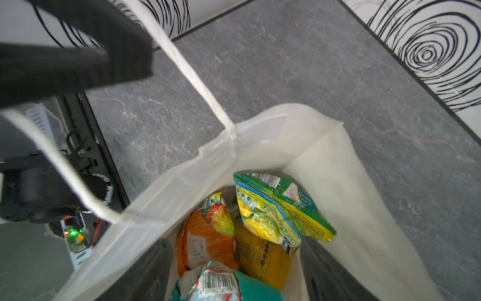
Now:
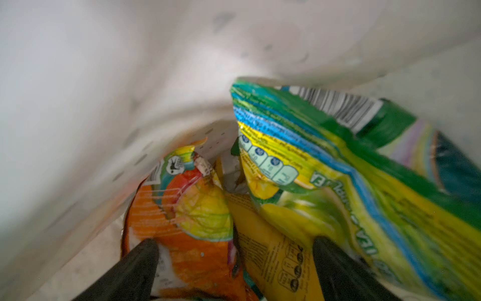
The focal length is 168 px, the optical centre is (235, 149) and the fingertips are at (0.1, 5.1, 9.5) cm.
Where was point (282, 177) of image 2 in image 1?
[251, 205]
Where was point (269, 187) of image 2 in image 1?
[248, 211]
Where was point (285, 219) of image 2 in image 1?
[256, 227]
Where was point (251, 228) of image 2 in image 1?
[243, 236]
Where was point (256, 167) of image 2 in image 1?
[242, 201]
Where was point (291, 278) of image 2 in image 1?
[261, 259]
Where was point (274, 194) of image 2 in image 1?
[250, 215]
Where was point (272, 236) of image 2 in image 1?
[253, 240]
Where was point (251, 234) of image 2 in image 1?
[242, 239]
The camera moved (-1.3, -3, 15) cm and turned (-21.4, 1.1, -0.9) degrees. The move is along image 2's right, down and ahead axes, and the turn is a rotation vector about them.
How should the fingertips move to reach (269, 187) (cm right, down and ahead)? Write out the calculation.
Same point in image 1: (248, 211)
Lens distortion: small, but non-square pixels can throw off triangulation
Depth: about 9.0 cm
Right of the camera = (x - centre x) * depth / focal length = (269 - 235) * 9.0 / 168 = 1.8 cm
Down from the camera = (y - centre y) * depth / focal length = (187 - 149) * 9.0 / 168 = 2.0 cm
Offset = (right, down, depth) - fingertips = (1.8, 2.0, 9.0) - (0.1, 5.1, 9.5) = (1.7, -3.1, -0.5) cm
Between the fingers? no
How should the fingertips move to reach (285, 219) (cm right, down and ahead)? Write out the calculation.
Same point in image 1: (256, 227)
Lens distortion: small, but non-square pixels can throw off triangulation
Depth: about 9.6 cm
Right of the camera: about 2.9 cm
Down from the camera: about 3.7 cm
Offset = (right, down, depth) - fingertips = (2.9, 3.7, 9.6) - (0.1, 5.1, 9.5) = (2.8, -1.4, 0.1) cm
Between the fingers? maybe
